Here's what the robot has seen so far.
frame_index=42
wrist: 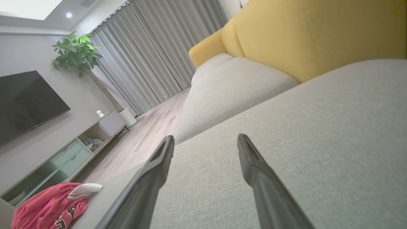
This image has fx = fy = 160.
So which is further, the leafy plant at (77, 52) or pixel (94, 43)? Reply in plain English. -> I think pixel (94, 43).
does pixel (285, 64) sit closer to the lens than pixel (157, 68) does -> Yes
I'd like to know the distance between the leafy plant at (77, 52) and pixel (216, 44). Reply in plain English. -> 7.8 ft or so.
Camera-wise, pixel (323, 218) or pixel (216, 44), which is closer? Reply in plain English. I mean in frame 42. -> Pixel (323, 218), by the look of it.
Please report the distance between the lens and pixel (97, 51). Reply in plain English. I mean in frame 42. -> Approximately 9.9 ft.
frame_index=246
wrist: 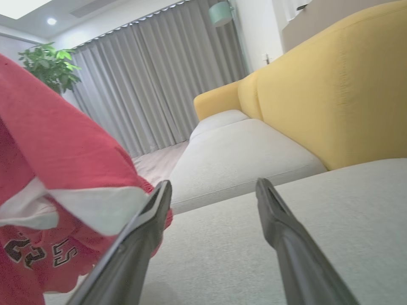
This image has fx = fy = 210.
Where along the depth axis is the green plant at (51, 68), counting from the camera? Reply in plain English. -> Looks like 9.3 ft.
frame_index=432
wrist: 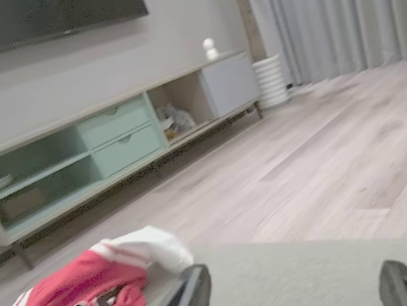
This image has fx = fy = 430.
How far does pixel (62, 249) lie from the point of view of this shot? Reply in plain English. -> It's 6.8 ft away.
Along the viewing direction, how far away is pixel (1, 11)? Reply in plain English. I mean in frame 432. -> Roughly 7.7 ft from the viewpoint.
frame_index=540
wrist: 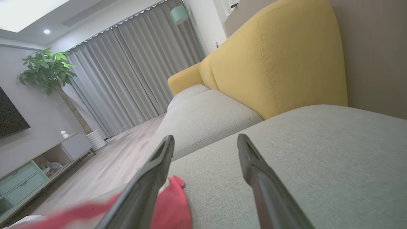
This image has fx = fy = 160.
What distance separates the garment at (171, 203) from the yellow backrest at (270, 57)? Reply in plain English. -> Close to 1.7 ft.
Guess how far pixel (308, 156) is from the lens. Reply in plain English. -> Approximately 0.9 ft.
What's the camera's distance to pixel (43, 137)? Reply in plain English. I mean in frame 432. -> 7.6 ft, roughly.
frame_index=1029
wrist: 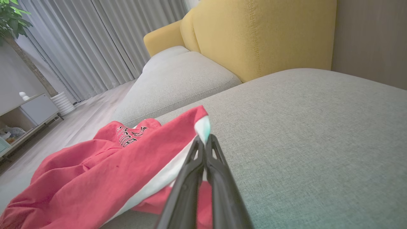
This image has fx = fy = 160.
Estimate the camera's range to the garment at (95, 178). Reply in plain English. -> 0.5 ft.
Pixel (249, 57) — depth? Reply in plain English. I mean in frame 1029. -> Looks like 1.7 ft.
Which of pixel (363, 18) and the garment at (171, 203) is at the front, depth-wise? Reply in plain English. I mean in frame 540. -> I'd say the garment at (171, 203).
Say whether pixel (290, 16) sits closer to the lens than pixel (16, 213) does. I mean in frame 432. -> No
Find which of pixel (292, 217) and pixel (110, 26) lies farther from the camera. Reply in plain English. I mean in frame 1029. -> It would be pixel (110, 26).
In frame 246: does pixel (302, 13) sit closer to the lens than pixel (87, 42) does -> Yes
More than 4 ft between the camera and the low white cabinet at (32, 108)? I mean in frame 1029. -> Yes
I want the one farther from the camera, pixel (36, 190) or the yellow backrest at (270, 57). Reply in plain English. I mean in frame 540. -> pixel (36, 190)
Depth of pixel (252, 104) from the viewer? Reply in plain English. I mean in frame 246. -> Pixel (252, 104) sits about 5.7 ft away.
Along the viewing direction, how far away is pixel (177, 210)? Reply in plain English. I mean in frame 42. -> It's about 0.8 ft away.
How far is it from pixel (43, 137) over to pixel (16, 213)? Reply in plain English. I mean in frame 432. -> Around 1.3 ft, point to point.
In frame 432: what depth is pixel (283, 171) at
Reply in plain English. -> It's about 6.3 ft away.
